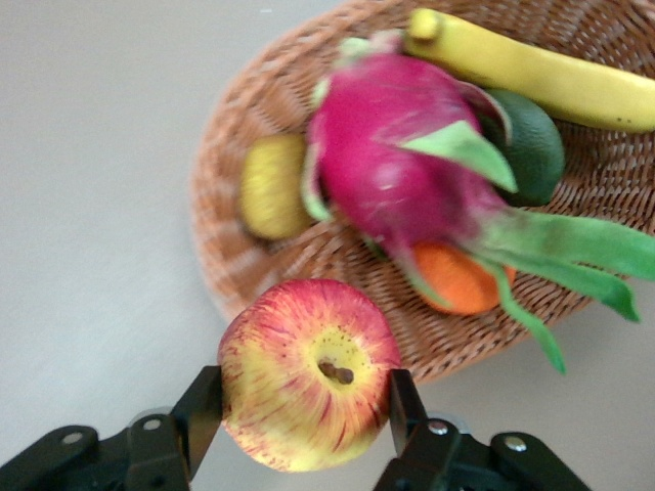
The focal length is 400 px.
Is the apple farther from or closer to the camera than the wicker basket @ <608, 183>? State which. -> closer
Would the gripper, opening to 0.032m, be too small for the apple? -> yes
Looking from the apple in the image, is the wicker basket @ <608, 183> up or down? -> up
